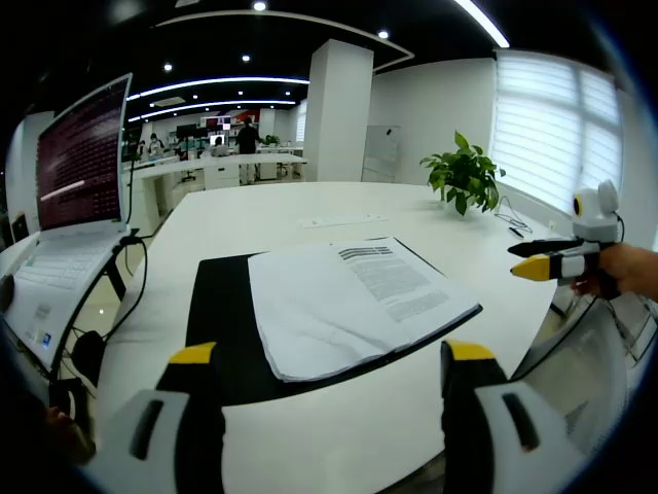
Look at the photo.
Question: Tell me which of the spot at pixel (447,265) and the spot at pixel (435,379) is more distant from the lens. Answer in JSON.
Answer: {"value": "spot at pixel (447,265)"}

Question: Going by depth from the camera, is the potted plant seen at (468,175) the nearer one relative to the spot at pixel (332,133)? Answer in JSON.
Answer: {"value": true}

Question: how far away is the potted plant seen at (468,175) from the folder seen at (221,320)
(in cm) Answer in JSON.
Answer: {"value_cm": 98.0}

